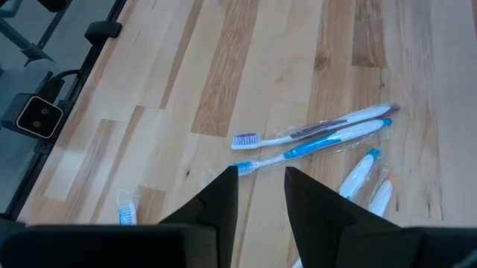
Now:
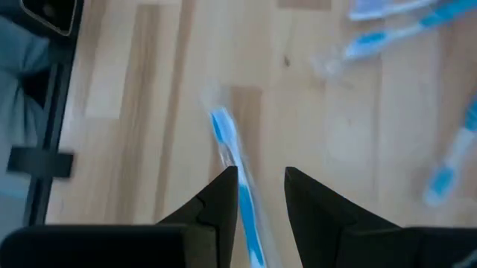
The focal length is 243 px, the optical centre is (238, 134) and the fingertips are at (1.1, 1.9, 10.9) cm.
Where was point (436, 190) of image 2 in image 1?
out of view
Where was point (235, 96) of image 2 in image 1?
[147, 193]
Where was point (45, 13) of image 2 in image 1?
[34, 125]
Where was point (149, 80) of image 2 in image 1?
[92, 176]
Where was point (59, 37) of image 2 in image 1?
[43, 138]
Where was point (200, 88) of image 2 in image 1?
[123, 186]
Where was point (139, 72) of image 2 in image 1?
[87, 170]
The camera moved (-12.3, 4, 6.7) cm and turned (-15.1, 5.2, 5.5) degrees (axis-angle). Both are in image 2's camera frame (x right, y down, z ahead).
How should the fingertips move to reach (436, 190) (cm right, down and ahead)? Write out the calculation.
Match in image 1: out of view, so can't triangulate
Estimated depth ≈ 18.3 cm
Right of the camera ≈ 15.1 cm
Down from the camera ≈ 4.3 cm
Offset = (right, down, depth) - fingertips = (15.1, 4.3, 18.3) - (1.1, 1.9, 10.9) = (14.0, 2.4, 7.4) cm
Between the fingers? no
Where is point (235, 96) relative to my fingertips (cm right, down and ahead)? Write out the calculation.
Match in image 1: (147, 193)
Lens distortion: small
Without the rotation = (147, 193) rotated by (15.1, -5.2, -5.5) degrees = (128, 138)
Shift in x = 128 - 235 = -107 px
Pixels from centre = 128 - 238 = -110 px
Depth = (focal length × move right - pixels from centre × move ahead) / shift = (243 × (-12.3) - (-110) × 6.7) / (-107) = (-2988.9 - (-737)) / (-107) = -2251.9 / (-107) = 21.0 cm
Right of the camera = (x - centre x) × depth / focal length = (235 - 238) × 21.0 / 243 = -0.3 cm
Down from the camera = (y - centre y) × depth / focal length = (96 - 134) × 21.0 / 243 = -3.3 cm
Offset = (right, down, depth) - fingertips = (-0.3, -3.3, 21.0) - (1.1, 1.9, 10.9) = (-1.4, -5.2, 10.1) cm
Between the fingers? no
